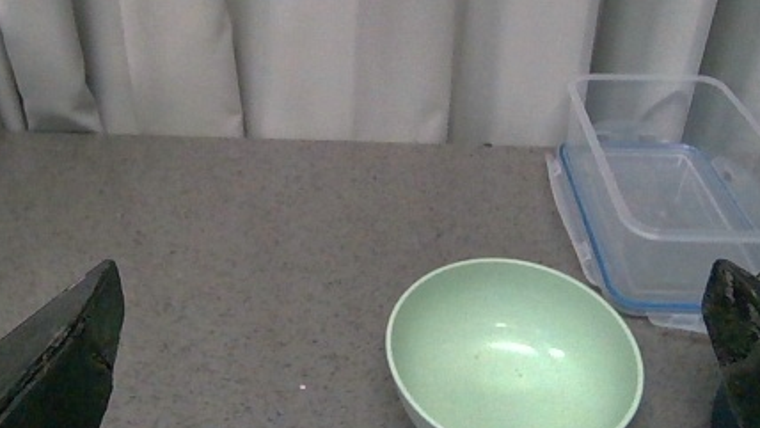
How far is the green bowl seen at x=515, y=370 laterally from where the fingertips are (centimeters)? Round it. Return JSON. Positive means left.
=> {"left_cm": -10}
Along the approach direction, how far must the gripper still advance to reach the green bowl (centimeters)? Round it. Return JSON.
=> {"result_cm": 22}
